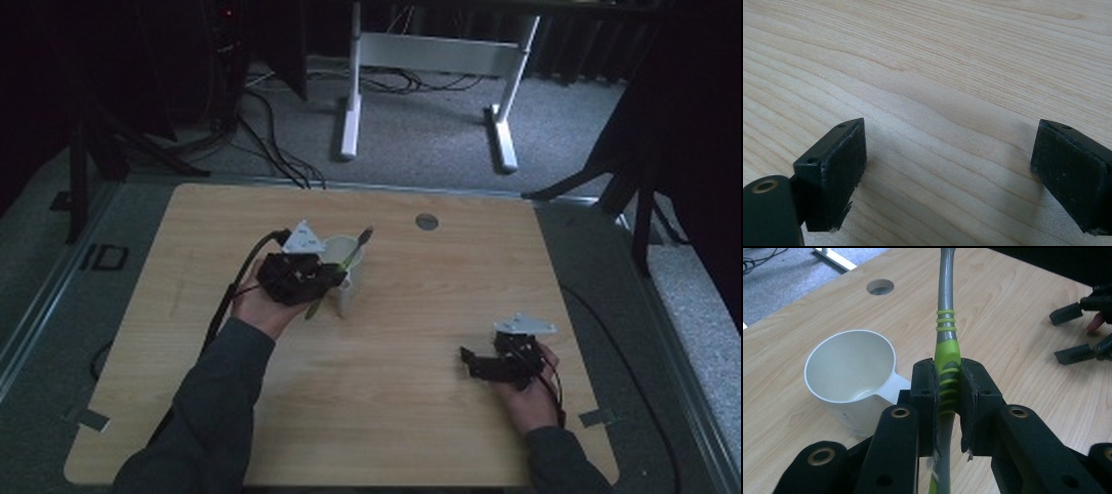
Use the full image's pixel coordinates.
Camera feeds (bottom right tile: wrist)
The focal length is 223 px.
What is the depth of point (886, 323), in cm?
34.8
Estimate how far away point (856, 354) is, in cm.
22.2
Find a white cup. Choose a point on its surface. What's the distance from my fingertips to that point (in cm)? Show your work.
Where the fingertips would meet: at (945, 383), depth ≈ 11.2 cm
White cup: at (848, 371), depth ≈ 23.1 cm
Ahead = object depth − fingertip depth = 23.1 − 11.2 = 11.9 cm
Right of the fingertips ≈ -9.0 cm
Down from the fingertips ≈ -0.6 cm
Total distance = √(ahead² + right² + down²) = √(11.9² + (-9.0)² + (-0.6)²) = 14.9 cm
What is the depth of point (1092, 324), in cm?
32.7
